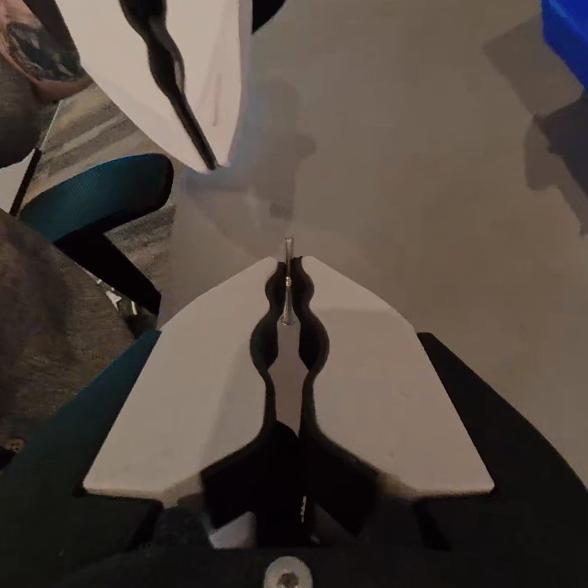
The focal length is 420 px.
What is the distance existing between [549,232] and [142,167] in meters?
0.36

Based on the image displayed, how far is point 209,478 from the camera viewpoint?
0.216 feet

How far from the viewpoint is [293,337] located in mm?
236

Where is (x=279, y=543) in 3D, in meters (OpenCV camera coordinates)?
(-0.007, 0.112, 0.191)

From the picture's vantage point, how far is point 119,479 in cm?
6.5

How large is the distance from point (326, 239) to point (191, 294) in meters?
0.10

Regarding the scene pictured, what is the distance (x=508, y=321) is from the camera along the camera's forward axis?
0.611 ft

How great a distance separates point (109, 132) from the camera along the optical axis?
2196mm

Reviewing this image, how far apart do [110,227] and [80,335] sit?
148 millimetres

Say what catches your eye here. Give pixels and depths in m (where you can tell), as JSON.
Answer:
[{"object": "small metal screw", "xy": [287, 292]}, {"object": "grey table", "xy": [412, 169], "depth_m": 0.246}]

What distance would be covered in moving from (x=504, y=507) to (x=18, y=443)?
10.69 inches

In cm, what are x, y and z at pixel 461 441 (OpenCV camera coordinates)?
(2.8, 2.5, 7.3)

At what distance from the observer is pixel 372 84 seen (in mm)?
293

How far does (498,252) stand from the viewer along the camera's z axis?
0.660 ft

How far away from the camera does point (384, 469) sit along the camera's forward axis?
67 mm
